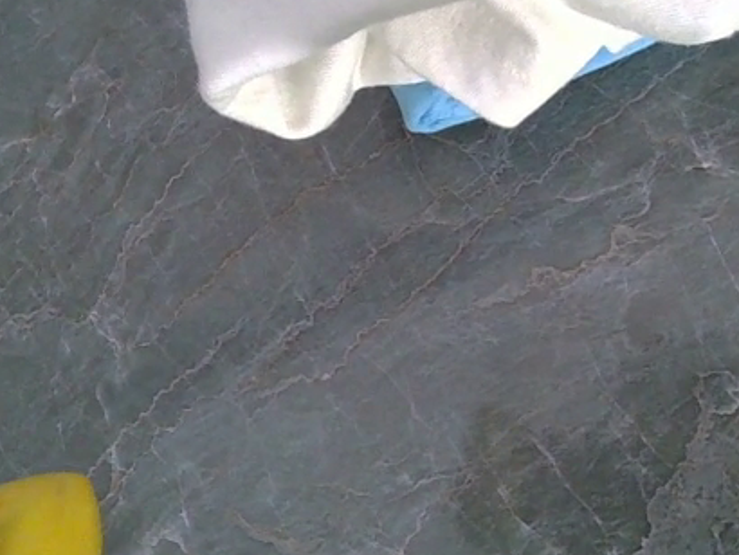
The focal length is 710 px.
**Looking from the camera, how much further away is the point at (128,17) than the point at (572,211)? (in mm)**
The point at (128,17) sits deeper in the scene than the point at (572,211), by 71 millimetres.

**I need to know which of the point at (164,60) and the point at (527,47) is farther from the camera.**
From the camera's viewpoint, the farther of the point at (164,60) and the point at (527,47) is the point at (164,60).

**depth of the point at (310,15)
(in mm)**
The camera depth at the point at (310,15) is 130 millimetres.

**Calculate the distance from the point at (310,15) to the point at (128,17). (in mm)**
The distance separating the point at (310,15) and the point at (128,17) is roughly 148 millimetres.

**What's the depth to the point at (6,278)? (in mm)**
The point at (6,278) is at a depth of 257 millimetres.

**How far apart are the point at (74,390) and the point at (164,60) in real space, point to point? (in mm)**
The actual distance between the point at (74,390) and the point at (164,60) is close to 112 millimetres.

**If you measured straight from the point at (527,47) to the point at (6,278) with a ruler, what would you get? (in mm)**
Going straight from the point at (527,47) to the point at (6,278) covers 201 millimetres.

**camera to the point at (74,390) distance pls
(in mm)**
The camera depth at the point at (74,390) is 238 millimetres.

